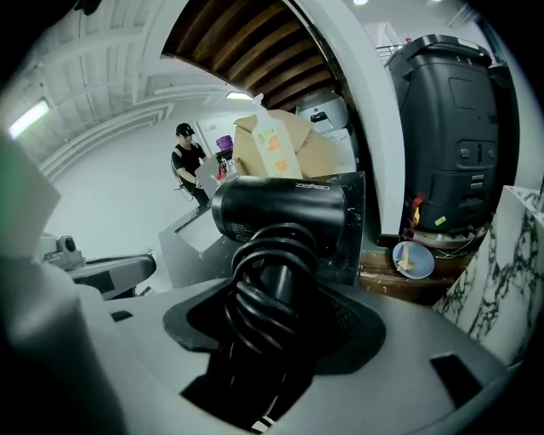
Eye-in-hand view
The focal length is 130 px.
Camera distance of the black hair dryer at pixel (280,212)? 11.0 cm, roughly.
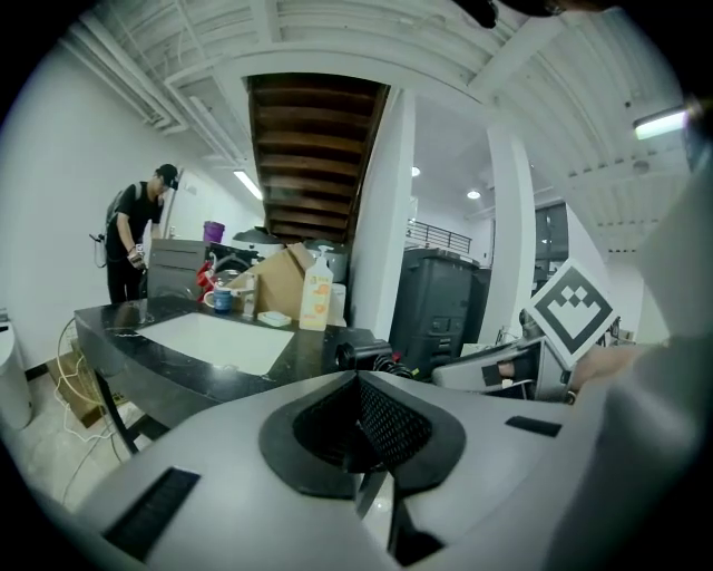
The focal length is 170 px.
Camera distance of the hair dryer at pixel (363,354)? 33.3 cm, roughly.
